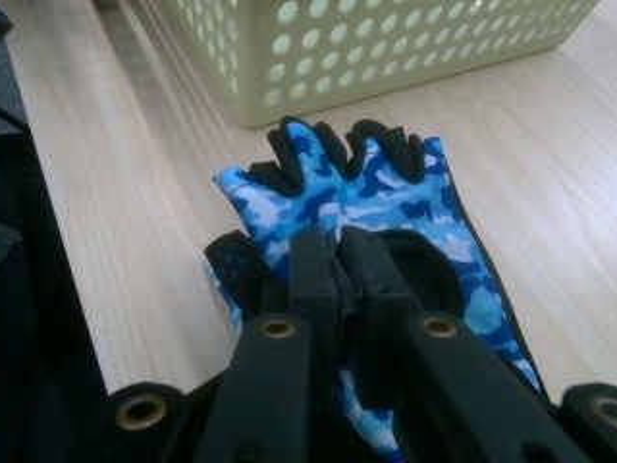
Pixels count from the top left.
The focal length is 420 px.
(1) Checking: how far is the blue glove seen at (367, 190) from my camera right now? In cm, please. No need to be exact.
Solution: 13 cm
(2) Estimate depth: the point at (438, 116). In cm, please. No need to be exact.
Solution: 26 cm
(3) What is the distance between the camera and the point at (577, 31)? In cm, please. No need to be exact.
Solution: 35 cm
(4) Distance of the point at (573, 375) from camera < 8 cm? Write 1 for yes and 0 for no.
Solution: 0
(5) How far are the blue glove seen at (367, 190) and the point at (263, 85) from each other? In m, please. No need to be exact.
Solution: 0.10 m
